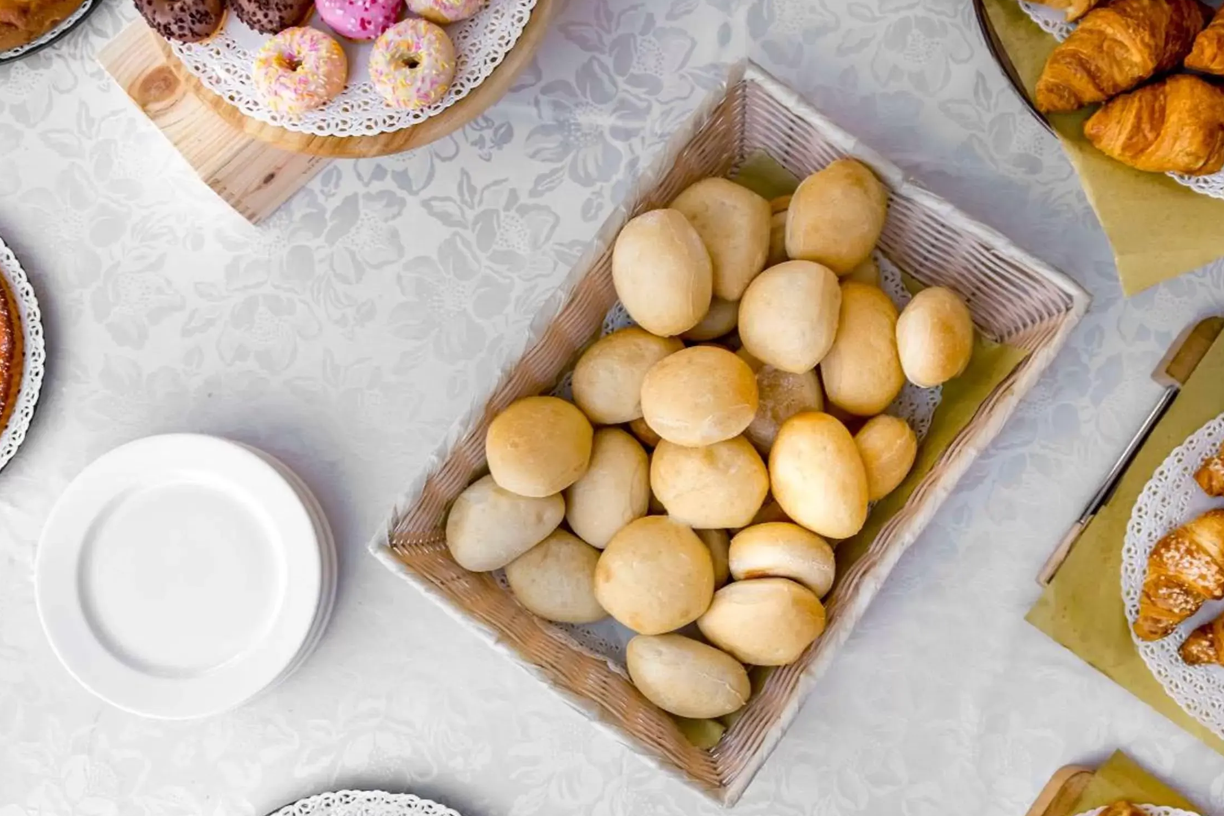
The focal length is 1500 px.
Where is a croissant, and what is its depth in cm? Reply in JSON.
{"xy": [1171, 125], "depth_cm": 90.4}
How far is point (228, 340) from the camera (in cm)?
111.2
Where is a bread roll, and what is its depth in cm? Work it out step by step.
Position in the image: (864, 353)
Edge pixels: (861, 416), (866, 285)
Span in the image = √((866 - 861)² + (416 - 285)²) = 131 px
Actual span ≈ 8.4 cm
Depth = focal length × actual span / span in the image = 1500 × 8.4 / 131 = 96.2 cm
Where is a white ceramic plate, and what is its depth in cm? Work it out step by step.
Position in the image: (181, 575)
Edge pixels: (42, 622), (323, 519)
Span in the image = √((323 - 42)² + (622 - 519)²) = 299 px
Actual span ≈ 21.2 cm
Depth = focal length × actual span / span in the image = 1500 × 21.2 / 299 = 106.4 cm
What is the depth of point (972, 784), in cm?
108.2
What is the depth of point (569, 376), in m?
1.02
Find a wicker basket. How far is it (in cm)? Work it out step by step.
Position in the image: (862, 560)
Edge pixels: (536, 674), (927, 195)
Span in the image = √((927 - 536)² + (674 - 195)²) = 618 px
Actual span ≈ 40.1 cm
Depth = focal length × actual span / span in the image = 1500 × 40.1 / 618 = 97.3 cm
